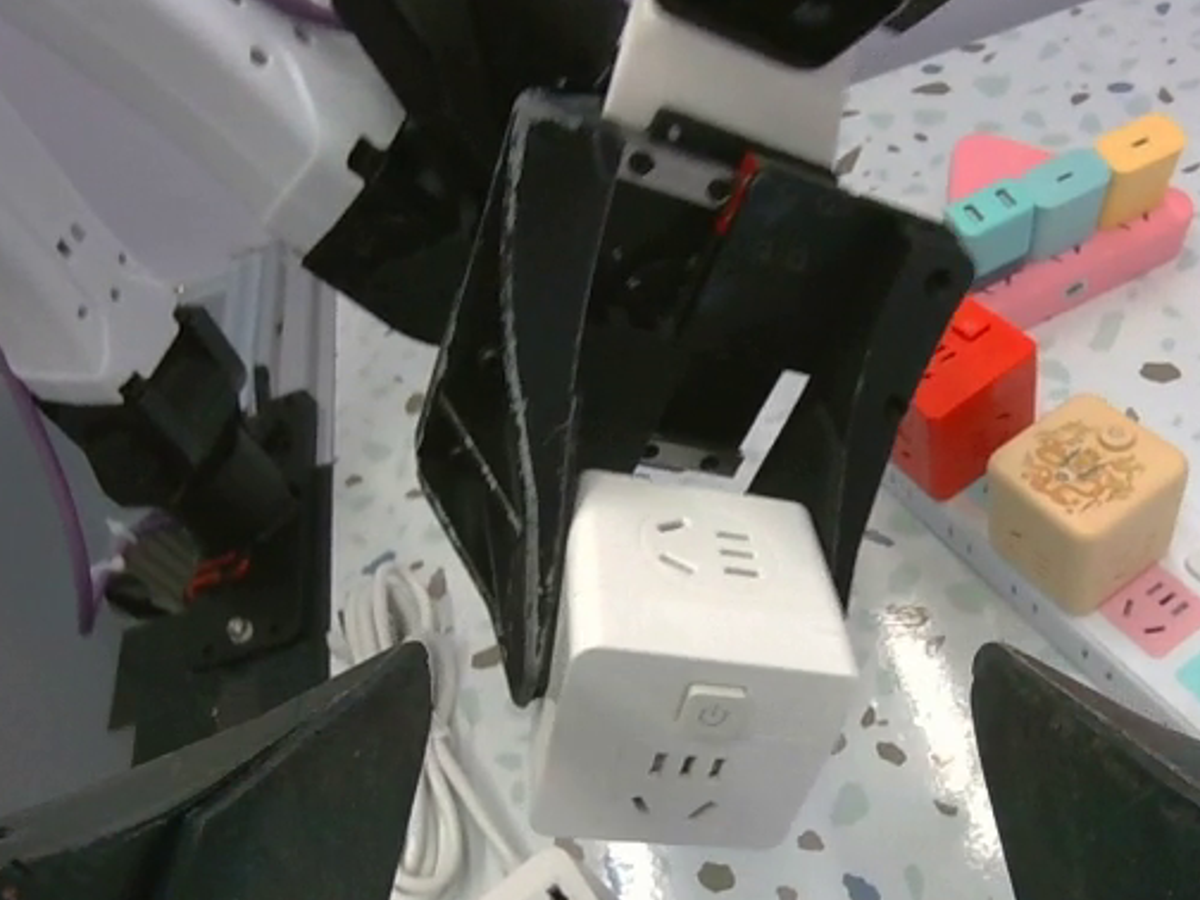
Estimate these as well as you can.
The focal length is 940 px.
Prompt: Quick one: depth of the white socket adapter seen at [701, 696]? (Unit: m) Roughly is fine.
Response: About 0.18 metres

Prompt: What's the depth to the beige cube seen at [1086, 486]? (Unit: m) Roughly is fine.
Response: About 0.35 metres

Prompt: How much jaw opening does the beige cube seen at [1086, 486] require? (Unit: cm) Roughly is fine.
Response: About 7 centimetres

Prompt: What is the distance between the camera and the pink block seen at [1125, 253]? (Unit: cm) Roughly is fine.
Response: About 50 centimetres

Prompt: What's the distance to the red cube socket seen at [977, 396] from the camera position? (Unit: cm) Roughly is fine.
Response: About 39 centimetres

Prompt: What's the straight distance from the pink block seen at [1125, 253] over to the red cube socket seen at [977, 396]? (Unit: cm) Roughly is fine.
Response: About 18 centimetres

